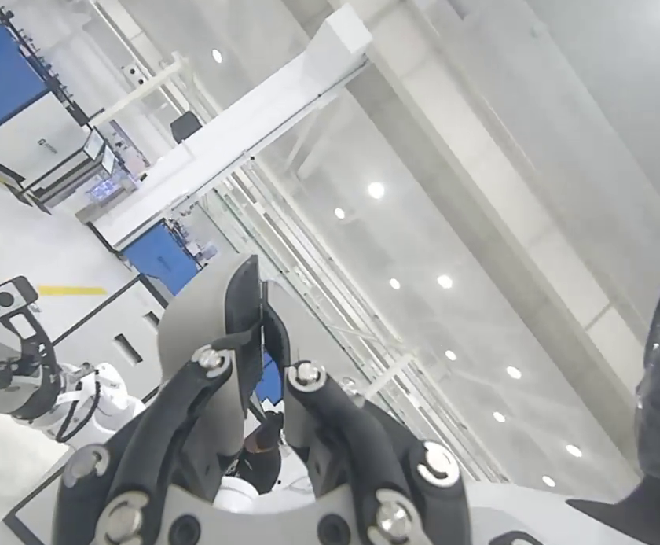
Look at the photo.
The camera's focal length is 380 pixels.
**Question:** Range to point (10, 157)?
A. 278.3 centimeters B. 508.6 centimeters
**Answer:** A.

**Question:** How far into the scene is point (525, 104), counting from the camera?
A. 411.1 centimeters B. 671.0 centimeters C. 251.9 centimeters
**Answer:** C.

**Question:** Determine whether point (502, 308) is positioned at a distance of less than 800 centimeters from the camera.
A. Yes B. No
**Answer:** A.

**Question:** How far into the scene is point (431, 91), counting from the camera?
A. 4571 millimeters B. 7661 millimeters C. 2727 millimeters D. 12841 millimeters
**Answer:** C.

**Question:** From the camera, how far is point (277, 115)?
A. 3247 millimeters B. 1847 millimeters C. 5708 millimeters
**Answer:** A.

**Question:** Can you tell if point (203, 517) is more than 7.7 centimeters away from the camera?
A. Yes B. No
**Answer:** B.

